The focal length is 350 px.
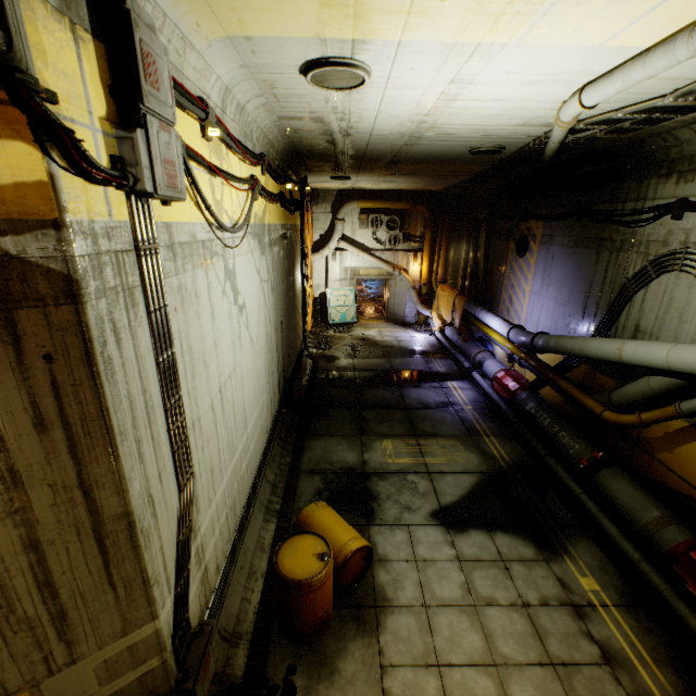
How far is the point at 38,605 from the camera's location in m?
2.48

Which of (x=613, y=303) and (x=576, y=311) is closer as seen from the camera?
(x=613, y=303)

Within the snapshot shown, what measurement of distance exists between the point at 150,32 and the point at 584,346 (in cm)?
867

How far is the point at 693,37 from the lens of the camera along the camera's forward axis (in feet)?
10.00

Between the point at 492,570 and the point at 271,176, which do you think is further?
the point at 271,176

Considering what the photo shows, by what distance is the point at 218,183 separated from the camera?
4430mm

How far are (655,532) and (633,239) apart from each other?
6021mm

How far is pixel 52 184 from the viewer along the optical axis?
6.29 feet

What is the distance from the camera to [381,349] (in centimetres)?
1602

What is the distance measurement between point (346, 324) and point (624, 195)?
13582 mm

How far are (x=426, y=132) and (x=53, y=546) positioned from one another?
26.7 ft

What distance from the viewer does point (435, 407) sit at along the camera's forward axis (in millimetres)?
10992

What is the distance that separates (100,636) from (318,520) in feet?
10.9

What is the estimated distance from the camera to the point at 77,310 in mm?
2141

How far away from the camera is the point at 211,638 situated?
3848 mm

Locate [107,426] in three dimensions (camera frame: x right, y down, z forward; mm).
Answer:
(-1672, 547, 2416)

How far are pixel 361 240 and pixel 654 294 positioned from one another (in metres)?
14.1

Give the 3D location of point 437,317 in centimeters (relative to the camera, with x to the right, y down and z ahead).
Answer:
(463, -160, 1795)

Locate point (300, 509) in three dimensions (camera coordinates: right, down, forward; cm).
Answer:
(-95, 323, 696)

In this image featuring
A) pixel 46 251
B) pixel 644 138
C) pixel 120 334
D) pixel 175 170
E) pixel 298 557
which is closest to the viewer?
pixel 46 251

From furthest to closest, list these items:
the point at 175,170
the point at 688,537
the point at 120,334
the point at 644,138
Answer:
the point at 644,138, the point at 688,537, the point at 175,170, the point at 120,334

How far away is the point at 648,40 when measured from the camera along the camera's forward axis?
346cm
